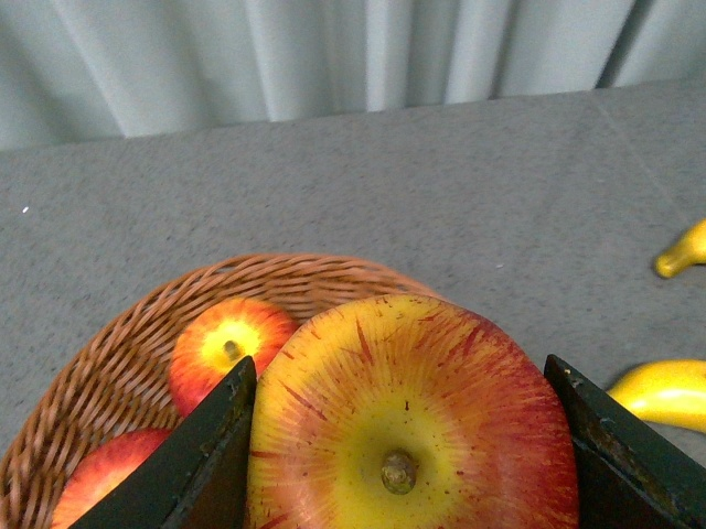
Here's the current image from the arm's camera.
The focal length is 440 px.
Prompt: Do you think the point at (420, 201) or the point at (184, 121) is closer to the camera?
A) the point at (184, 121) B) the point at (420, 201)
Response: B) the point at (420, 201)

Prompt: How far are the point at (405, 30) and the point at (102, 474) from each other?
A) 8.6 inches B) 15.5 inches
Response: B) 15.5 inches

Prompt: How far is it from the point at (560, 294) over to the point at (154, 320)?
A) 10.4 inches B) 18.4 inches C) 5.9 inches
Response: A) 10.4 inches

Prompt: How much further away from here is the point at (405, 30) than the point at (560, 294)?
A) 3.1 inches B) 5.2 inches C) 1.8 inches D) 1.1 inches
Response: A) 3.1 inches

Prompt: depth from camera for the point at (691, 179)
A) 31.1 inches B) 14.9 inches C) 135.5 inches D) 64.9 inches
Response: B) 14.9 inches

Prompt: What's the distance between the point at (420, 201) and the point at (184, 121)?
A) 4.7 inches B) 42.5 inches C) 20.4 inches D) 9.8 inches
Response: D) 9.8 inches

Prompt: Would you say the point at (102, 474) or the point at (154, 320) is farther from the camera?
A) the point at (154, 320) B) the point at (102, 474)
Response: A) the point at (154, 320)

